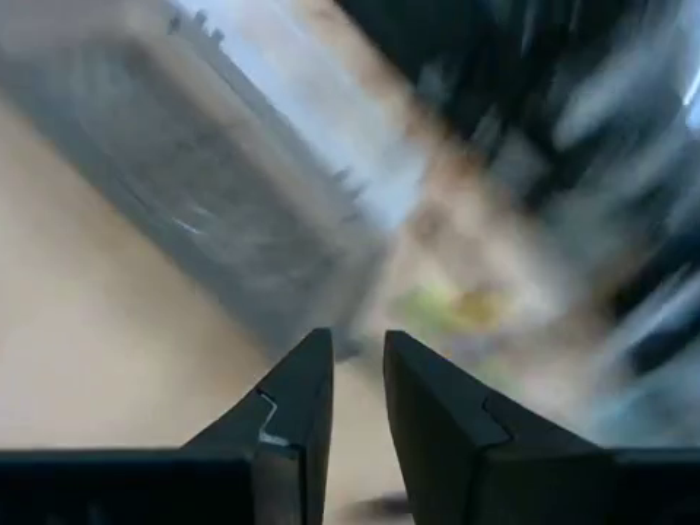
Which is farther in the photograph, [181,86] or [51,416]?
[181,86]

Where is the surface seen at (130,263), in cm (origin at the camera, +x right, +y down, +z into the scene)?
(-8.0, 0.0, 16.7)

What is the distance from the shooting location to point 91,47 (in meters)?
0.20

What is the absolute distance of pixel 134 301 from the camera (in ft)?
0.53

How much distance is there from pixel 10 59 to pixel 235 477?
0.20 meters

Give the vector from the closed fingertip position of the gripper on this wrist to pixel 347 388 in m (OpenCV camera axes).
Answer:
(-0.004, 0.040, 0.115)

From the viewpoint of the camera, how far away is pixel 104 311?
0.15m

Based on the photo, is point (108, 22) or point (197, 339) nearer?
point (197, 339)

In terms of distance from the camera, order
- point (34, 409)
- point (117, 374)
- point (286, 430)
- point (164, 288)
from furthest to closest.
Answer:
point (164, 288) > point (117, 374) > point (34, 409) > point (286, 430)

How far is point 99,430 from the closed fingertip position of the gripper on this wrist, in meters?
0.09

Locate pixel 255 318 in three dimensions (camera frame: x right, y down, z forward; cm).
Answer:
(-4.1, 2.4, 20.0)

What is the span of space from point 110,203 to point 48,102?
0.146 ft

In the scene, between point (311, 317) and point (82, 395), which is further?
point (311, 317)

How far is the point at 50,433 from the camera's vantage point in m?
0.12

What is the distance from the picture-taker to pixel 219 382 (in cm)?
17.3

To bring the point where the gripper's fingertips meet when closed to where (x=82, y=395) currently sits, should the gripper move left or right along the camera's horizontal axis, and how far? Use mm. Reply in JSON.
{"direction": "left", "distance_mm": 82}

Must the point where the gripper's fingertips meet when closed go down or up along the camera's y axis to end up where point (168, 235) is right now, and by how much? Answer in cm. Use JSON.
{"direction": "up", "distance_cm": 3.1}

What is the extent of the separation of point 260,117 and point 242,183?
59 millimetres

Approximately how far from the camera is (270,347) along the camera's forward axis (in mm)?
200

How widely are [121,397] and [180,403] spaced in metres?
0.02

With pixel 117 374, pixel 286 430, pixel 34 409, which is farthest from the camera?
pixel 117 374

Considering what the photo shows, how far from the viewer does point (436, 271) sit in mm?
359

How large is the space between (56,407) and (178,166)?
0.374 ft

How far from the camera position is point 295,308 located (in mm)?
222

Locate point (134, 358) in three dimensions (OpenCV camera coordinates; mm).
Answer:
(-72, 32, 152)

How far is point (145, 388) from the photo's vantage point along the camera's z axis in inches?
5.91

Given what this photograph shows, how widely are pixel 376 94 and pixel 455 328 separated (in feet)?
0.73
